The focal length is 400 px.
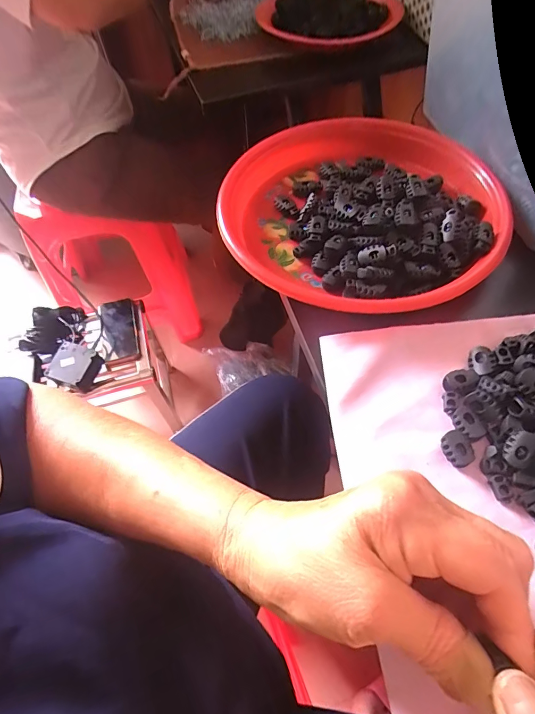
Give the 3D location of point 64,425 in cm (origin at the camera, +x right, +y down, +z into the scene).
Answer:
(-13.5, 4.5, 26.8)

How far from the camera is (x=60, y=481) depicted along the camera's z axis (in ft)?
0.818

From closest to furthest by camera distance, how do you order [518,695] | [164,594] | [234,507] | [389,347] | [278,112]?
[518,695] < [234,507] < [164,594] < [389,347] < [278,112]

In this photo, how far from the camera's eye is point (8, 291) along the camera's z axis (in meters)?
1.511

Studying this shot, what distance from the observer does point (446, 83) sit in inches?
15.57

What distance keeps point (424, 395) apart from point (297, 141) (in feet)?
0.922

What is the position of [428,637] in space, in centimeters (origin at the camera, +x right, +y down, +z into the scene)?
(6.2, 10.8, 15.7)

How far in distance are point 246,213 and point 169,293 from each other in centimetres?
76.3

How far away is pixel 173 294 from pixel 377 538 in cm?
101.9

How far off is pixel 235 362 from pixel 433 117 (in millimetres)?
761

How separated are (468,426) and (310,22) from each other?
557 mm

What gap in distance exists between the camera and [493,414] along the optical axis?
0.255m

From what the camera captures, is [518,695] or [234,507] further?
[234,507]

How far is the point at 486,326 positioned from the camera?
29.5cm

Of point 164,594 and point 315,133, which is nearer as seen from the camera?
point 164,594

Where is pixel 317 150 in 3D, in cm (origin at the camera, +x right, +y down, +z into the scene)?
(5.1, -20.9, 41.1)

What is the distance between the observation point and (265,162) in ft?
1.298

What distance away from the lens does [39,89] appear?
25.09 inches

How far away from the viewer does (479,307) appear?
13.24 inches

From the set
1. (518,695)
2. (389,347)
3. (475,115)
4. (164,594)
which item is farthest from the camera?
(475,115)

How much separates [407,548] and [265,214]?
1.008 ft

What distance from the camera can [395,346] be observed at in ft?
0.956

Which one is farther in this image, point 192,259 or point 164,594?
point 192,259
